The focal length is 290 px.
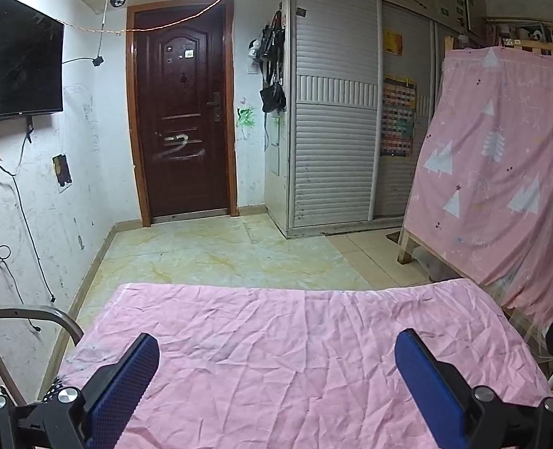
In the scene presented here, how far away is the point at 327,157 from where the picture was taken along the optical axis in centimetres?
210.0

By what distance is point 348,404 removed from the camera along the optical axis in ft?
0.74

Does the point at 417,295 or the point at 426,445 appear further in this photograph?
the point at 417,295

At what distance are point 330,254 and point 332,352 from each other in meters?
1.79

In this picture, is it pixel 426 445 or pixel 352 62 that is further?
pixel 352 62

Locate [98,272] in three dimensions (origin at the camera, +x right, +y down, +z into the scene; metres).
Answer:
(-1.298, 0.316, 1.784)

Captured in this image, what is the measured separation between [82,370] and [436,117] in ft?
6.60

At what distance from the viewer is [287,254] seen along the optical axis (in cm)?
204.9

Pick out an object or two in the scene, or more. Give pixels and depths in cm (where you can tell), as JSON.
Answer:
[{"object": "brown door", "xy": [182, 124], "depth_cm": 232.9}, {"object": "wrinkled pink cloth", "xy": [287, 385], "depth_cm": 25.0}, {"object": "pink curtain", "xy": [530, 180]}]

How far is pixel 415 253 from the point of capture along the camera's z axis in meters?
1.85

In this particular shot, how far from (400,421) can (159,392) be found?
0.24 m

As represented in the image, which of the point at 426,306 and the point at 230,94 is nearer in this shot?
the point at 426,306

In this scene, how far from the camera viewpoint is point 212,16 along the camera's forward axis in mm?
1999

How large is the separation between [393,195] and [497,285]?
1.43m

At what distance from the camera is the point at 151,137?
228.4 cm

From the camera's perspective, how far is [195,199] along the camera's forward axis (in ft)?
8.58

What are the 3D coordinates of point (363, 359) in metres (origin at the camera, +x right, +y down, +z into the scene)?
(0.097, 0.147, 0.281)

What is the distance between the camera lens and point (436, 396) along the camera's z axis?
0.07 metres
